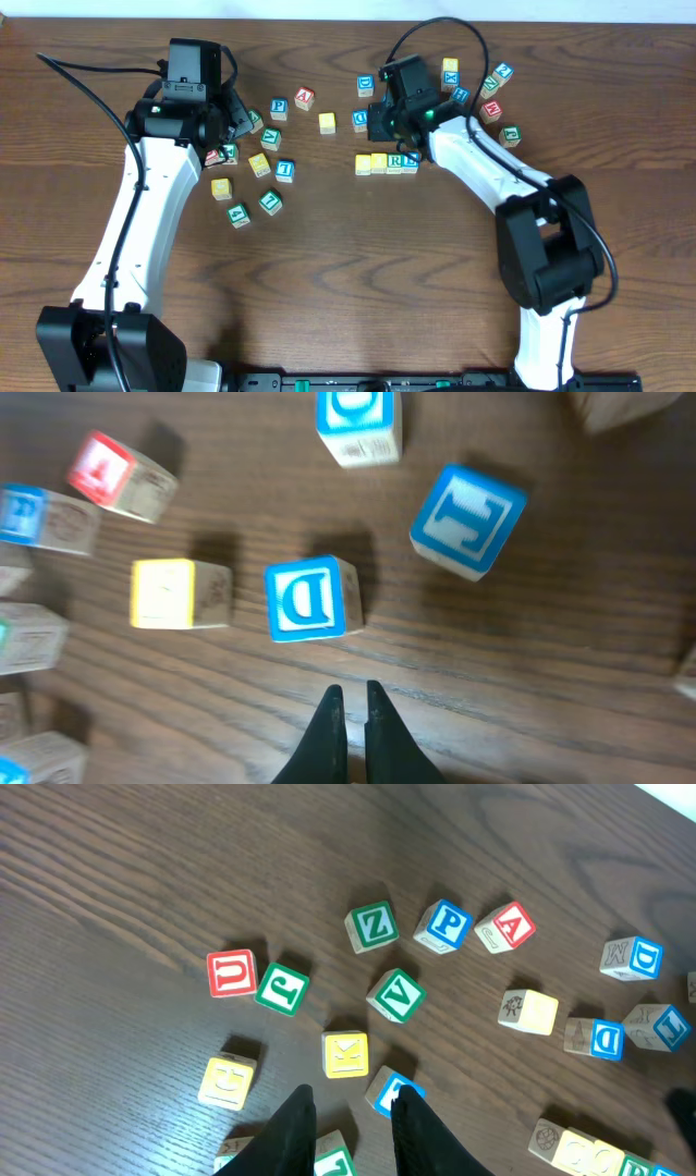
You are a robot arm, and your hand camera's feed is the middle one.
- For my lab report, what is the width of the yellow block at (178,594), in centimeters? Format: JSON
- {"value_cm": 3.1}
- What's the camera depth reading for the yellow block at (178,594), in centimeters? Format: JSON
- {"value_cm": 15.1}
